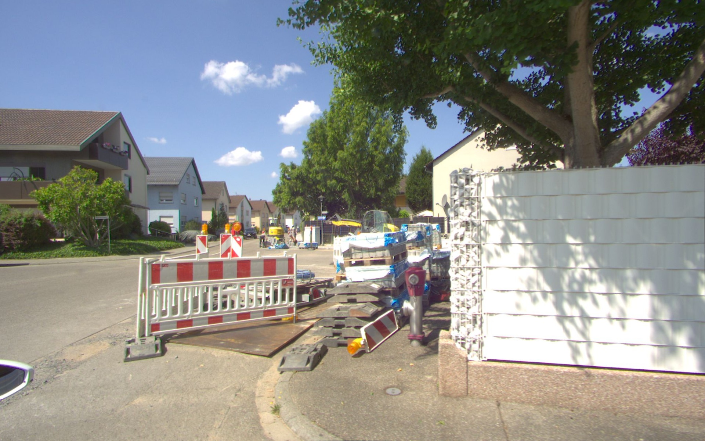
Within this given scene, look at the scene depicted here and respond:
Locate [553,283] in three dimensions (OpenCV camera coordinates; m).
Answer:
(1.73, 0.47, 3.11)

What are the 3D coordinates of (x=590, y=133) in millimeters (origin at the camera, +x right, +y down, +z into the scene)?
(2311, -875, 3506)

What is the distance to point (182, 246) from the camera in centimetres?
2934

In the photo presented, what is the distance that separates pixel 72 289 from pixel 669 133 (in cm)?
1180

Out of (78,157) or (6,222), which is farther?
(78,157)

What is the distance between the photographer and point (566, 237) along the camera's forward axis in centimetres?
309

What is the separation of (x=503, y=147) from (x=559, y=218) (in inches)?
163

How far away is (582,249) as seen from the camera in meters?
3.07

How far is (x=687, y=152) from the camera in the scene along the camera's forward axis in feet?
36.5

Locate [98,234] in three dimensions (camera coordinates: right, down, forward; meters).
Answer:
(-15.34, 0.41, 21.73)

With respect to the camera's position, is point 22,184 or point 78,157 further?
point 78,157

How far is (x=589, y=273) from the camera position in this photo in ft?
10.0

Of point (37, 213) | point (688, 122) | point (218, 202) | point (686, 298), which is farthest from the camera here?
point (218, 202)

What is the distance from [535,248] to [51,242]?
26.6 m

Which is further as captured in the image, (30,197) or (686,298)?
(30,197)

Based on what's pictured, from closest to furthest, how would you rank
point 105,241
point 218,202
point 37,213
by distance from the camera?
point 37,213
point 105,241
point 218,202

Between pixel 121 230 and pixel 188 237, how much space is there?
893 centimetres

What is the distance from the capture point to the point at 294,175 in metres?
32.4

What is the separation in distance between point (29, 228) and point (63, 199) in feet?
7.55

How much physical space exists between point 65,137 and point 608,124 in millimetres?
31304

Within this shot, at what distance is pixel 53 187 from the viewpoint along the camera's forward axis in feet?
66.1

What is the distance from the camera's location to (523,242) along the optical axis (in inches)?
125

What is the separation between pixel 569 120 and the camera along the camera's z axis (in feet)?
14.2
